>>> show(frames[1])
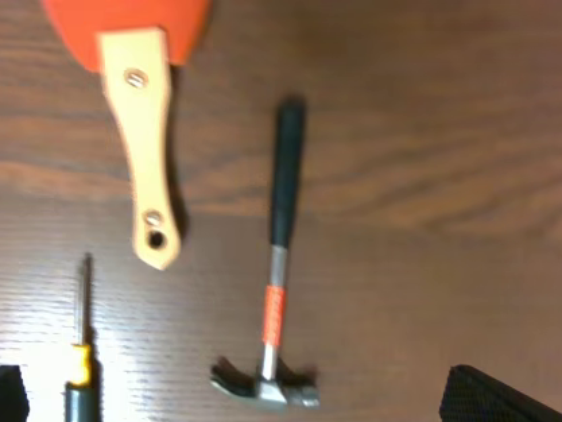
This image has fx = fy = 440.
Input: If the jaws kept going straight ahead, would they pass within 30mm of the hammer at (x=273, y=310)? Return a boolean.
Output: False
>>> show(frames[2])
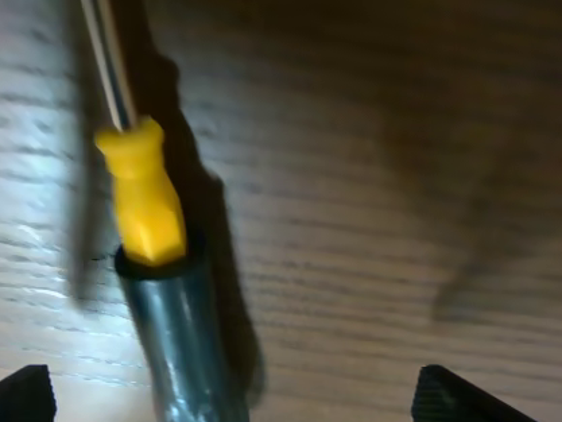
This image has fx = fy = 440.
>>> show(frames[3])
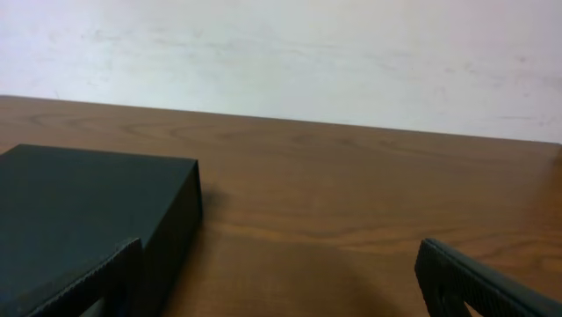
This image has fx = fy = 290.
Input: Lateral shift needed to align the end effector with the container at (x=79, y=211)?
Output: Left by 166mm.
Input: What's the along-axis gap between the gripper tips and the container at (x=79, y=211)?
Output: About 121mm.
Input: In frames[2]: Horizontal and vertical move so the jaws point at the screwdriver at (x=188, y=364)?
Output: Left by 8mm; up by 11mm.
